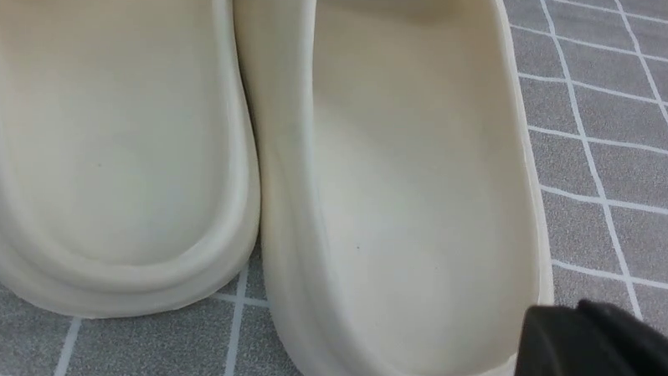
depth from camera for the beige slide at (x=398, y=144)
Roughly 29.5 centimetres.

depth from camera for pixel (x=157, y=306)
Roughly 22.5 centimetres.

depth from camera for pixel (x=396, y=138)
Roughly 29.7 centimetres.

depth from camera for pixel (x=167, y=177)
Roughly 25.0 centimetres.

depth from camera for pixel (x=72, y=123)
Roughly 25.9 centimetres.

